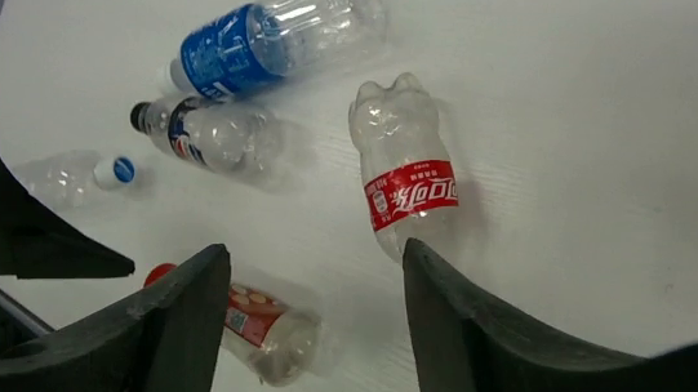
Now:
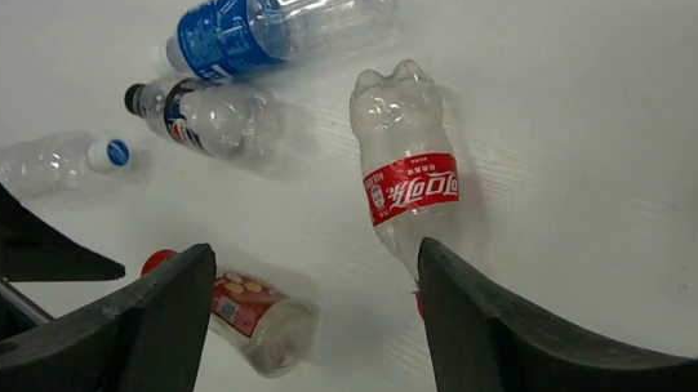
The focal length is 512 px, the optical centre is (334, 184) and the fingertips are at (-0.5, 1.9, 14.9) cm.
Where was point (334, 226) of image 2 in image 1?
[334, 237]
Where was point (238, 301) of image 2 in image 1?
[246, 311]
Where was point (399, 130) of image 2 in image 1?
[398, 139]
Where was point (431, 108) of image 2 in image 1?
[428, 119]
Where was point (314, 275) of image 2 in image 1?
[315, 286]
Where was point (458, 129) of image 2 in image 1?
[453, 139]
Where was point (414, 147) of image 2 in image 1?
[413, 155]
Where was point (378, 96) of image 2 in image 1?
[378, 107]
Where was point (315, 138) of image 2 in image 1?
[314, 153]
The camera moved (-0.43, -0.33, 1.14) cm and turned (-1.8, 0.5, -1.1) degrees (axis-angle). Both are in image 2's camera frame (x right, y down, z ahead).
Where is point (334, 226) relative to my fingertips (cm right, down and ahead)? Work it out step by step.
Match in image 1: (334, 237)
Lens distortion: small
Corrected for the turn = (334, 237) rotated by (1.8, -0.5, 1.1) degrees = (329, 221)
Parallax in x = 329 - 334 = -5 px, too small to triangulate
Depth ≈ 37.9 cm
Right of the camera = (x - centre x) · depth / focal length = (334 - 334) · 37.9 / 512 = 0.0 cm
Down from the camera = (y - centre y) · depth / focal length = (226 - 184) · 37.9 / 512 = 3.1 cm
From the fingertips = (right, down, depth) - fingertips = (0.0, 3.1, 37.9) - (-0.5, 1.9, 14.9) = (0.5, 1.2, 23.0) cm
Between the fingers? no
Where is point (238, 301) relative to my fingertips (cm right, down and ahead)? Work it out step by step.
Match in image 1: (246, 311)
Lens distortion: small
Corrected for the turn = (246, 311) rotated by (1.8, -0.5, 1.1) degrees = (240, 292)
Parallax in y = 292 - 301 = -9 px, too small to triangulate
Depth ≈ 35.0 cm
Right of the camera = (x - centre x) · depth / focal length = (238 - 334) · 35.0 / 512 = -6.6 cm
Down from the camera = (y - centre y) · depth / focal length = (301 - 184) · 35.0 / 512 = 8.0 cm
From the fingertips = (right, down, depth) - fingertips = (-6.6, 8.0, 35.0) - (-0.5, 1.9, 14.9) = (-6.1, 6.1, 20.1) cm
Between the fingers? no
